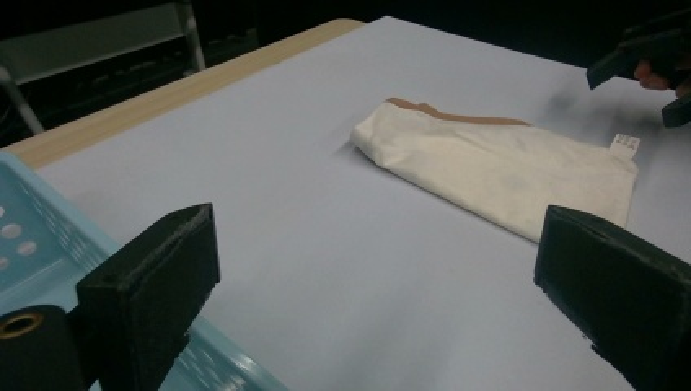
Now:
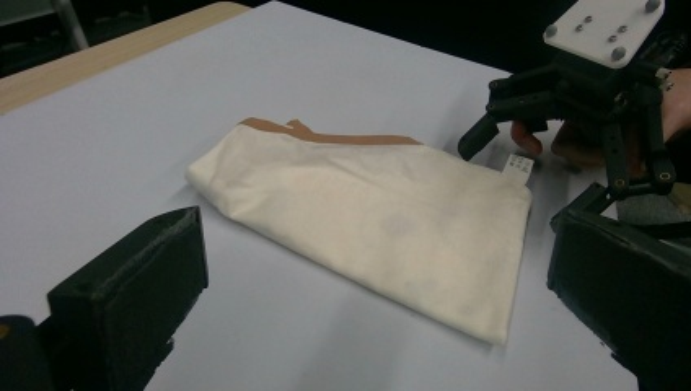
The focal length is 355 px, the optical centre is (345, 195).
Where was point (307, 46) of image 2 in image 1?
[420, 51]
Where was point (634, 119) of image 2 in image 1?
out of view
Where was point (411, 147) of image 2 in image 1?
[522, 127]
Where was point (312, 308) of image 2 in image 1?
[451, 231]
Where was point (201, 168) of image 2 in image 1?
[363, 129]
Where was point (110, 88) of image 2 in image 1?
[275, 79]
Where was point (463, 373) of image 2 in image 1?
hidden
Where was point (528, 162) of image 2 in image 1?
[635, 140]
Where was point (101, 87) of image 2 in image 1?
[269, 77]
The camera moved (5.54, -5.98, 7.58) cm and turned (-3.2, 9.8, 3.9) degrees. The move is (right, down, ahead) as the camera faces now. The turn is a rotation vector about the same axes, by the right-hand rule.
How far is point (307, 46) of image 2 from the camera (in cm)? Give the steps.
In image 1: (420, 51)
Lens distortion: small
With the camera's turn undone = (420, 51) rotated by (3.2, -9.8, -3.9) degrees = (349, 28)
Parallax in x = 349 - 307 = 42 px
Pixels from centre = 349 - 345 = 4 px
Depth = (focal length · move right - pixels from centre · move ahead) / parallax = (355 · 5.54 - 4 · 7.58) / 42 = (1966.7 - 30.32) / 42 = 1936.38 / 42 = 46.1 cm
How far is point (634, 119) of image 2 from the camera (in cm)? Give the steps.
In image 1: out of view, so can't triangulate
Depth by eye ≈ 23.9 cm
